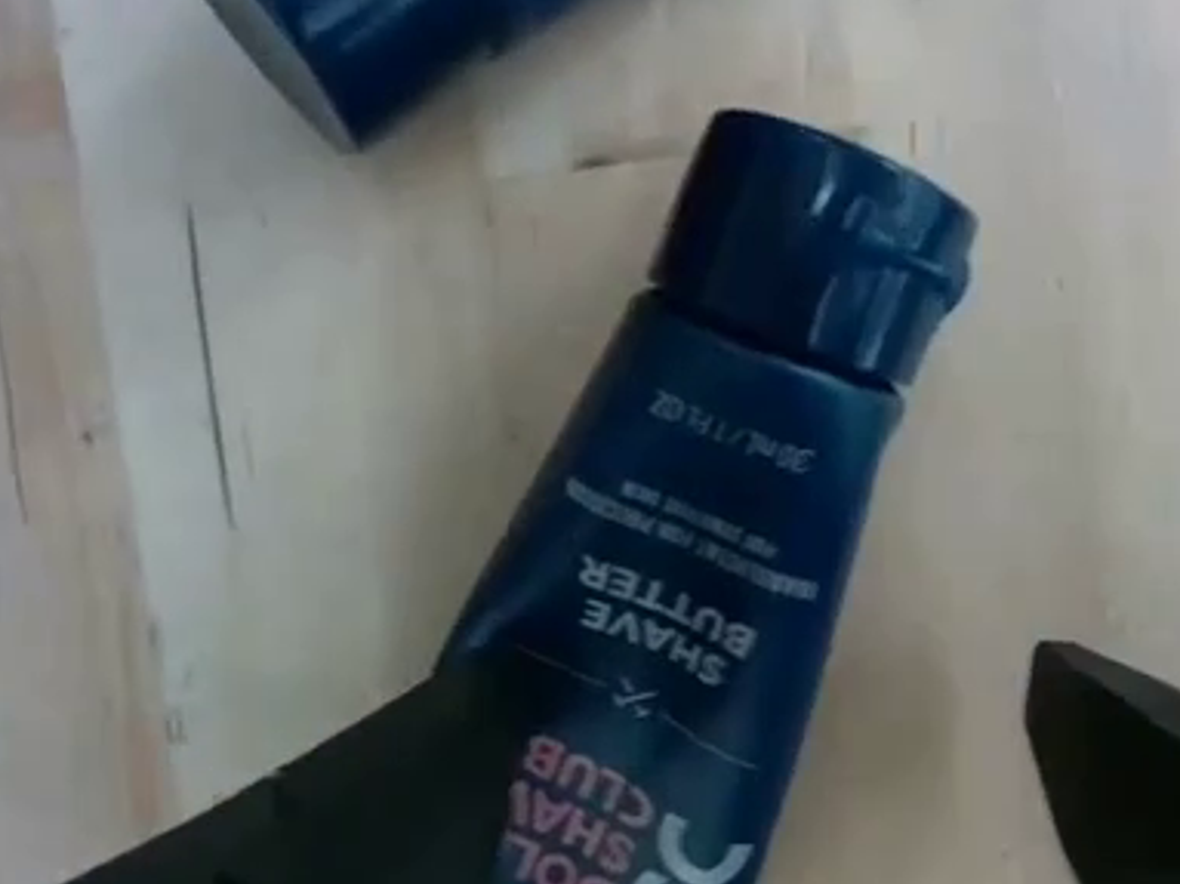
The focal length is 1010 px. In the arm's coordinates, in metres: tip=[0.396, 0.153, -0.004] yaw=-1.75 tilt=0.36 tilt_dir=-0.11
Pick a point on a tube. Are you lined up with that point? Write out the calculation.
Tube: pixel (679, 642)
Where the gripper would land: (797, 701)
Gap right in the image ≈ -0.012 m
Gap up in the image ≈ 0.008 m
Image right, in the arm's axes = (cos(yaw), sin(yaw)) = (cos(-1.75), sin(-1.75)) = (-0.178, -0.984)
Image up, in the arm's axes = (-sin(yaw), cos(yaw)) = (0.984, -0.178)
Move = gap right × image right + gap up × image up = -0.012 × (-0.178, -0.984) + 0.008 × (0.984, -0.178) = (0.010, 0.010) m
Goal = tip + move = (0.396, 0.153) + (0.010, 0.010) = (0.406, 0.163) m
Distance to move = √(0.010² + 0.010²) = 0.014 m
Lined up (within 0.02 m)? 0.014 < 0.02, so yes
